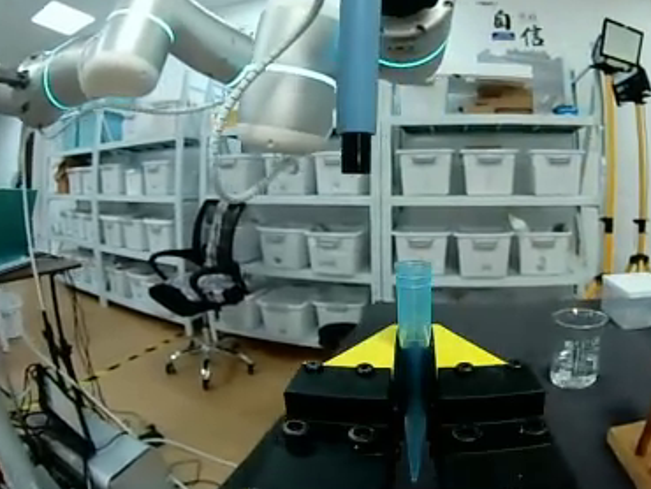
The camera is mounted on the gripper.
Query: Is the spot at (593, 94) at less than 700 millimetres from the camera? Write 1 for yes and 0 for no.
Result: 0
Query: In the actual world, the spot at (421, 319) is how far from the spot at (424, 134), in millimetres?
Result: 2286 millimetres
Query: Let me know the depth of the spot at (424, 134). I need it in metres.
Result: 2.196 metres
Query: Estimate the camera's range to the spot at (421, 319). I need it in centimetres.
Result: 10.4 centimetres
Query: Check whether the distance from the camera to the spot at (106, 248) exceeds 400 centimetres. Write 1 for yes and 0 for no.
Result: 0
